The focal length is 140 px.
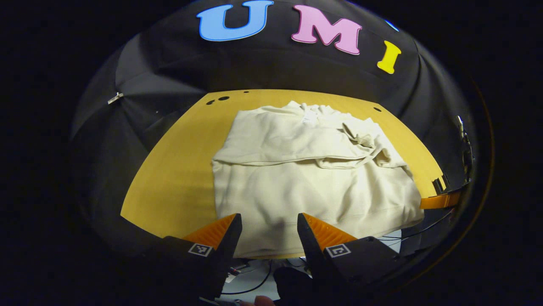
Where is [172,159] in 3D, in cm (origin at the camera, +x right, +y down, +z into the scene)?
(-24.4, 0.9, 27.3)

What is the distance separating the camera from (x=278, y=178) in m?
0.224

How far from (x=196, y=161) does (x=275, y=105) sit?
37.2cm

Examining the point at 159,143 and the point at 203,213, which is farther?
the point at 159,143

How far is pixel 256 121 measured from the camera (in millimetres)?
363

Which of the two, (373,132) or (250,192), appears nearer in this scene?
(250,192)

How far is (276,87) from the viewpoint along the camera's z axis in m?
0.624

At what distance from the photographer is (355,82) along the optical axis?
0.533 m

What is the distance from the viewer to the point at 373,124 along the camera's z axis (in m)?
0.354

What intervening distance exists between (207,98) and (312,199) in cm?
68.0

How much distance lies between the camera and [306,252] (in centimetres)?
8.0

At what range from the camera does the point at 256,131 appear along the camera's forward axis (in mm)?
328

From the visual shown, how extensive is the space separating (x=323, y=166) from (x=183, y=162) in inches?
11.95

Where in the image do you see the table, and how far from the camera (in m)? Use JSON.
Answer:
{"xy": [178, 178], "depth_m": 0.232}

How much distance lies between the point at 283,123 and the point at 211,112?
28.7 centimetres

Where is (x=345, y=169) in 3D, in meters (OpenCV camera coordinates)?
(0.151, 0.032, 0.249)

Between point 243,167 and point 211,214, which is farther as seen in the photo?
point 243,167

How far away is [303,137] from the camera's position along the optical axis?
0.282m
